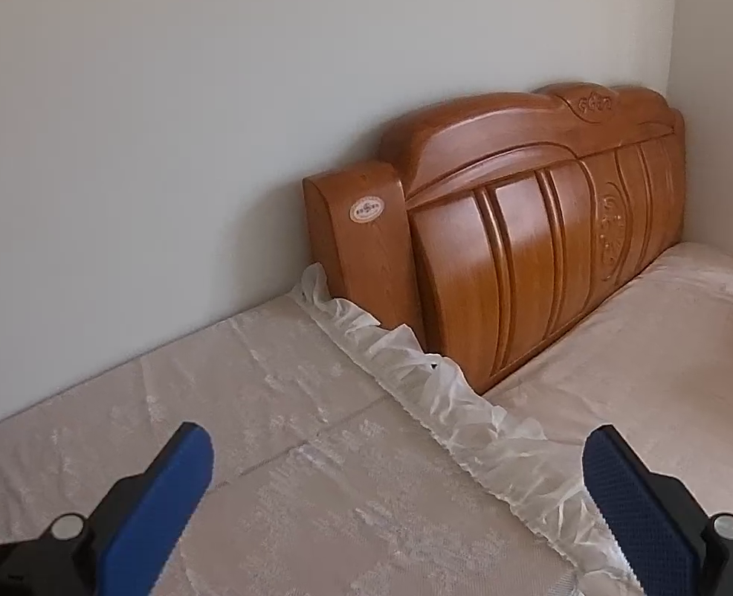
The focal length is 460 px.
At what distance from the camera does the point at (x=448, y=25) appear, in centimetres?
about 72.5cm
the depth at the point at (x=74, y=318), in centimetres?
about 57.1cm
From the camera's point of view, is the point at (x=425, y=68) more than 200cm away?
nope
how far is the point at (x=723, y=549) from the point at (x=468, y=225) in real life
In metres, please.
about 0.748m
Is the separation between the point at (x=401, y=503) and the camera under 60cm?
yep
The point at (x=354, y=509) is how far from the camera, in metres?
about 0.414m
